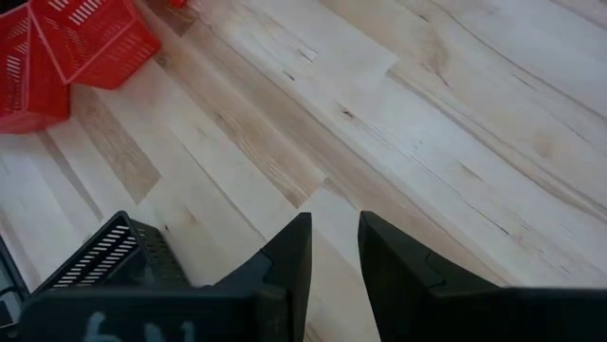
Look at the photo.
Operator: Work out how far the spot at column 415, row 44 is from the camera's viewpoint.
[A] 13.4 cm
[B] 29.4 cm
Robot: B
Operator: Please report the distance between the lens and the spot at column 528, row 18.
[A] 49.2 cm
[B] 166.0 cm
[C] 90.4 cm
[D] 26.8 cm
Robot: D
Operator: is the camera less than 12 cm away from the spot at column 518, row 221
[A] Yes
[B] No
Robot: B
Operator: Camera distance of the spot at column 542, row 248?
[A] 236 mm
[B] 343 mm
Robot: A
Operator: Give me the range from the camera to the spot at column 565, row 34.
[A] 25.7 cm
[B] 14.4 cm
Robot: A
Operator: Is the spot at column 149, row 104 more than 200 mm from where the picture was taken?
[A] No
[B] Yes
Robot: B
